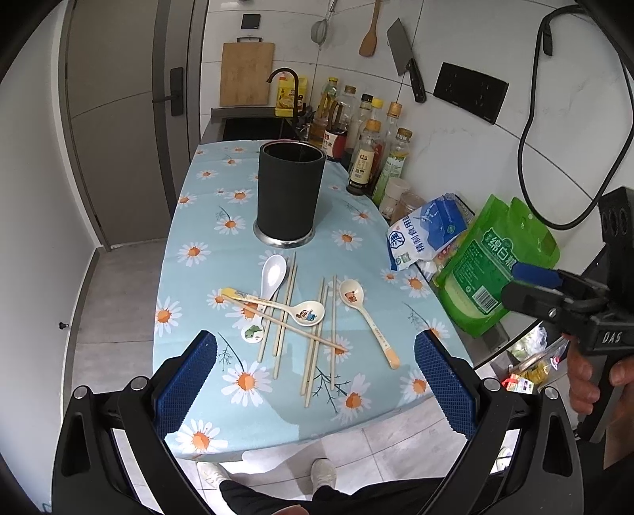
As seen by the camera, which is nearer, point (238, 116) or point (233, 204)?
point (233, 204)

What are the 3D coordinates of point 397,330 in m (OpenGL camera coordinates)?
(0.121, -0.100, -0.353)

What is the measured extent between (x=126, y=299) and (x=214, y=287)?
4.403 feet

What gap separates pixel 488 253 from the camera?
31.9cm

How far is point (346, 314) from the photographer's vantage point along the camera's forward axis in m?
0.36

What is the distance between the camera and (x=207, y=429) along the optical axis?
0.21 meters

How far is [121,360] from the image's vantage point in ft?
3.06

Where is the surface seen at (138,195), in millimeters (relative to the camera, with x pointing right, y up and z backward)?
(-1159, 445, -1210)

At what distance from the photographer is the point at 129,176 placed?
109.2cm

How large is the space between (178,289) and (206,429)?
0.21 m

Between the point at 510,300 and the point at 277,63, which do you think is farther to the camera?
the point at 277,63

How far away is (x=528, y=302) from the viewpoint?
11.0 cm

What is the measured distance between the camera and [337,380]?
287 mm

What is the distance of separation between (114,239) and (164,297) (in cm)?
166.1

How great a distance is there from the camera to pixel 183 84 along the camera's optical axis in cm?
85.0

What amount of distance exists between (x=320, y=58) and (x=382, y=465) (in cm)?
201.5

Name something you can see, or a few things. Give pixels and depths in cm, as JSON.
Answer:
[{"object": "bear-print spoon", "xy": [366, 312], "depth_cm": 35.5}, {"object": "cartoon-print spoon", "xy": [305, 311], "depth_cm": 34.8}, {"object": "green bag", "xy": [495, 261], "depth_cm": 31.0}, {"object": "plain white spoon", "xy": [273, 276], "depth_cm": 37.0}, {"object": "sink", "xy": [253, 126], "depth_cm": 107.6}, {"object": "blue-white bag", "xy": [426, 232], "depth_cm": 43.2}]

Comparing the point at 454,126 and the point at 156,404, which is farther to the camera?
the point at 454,126
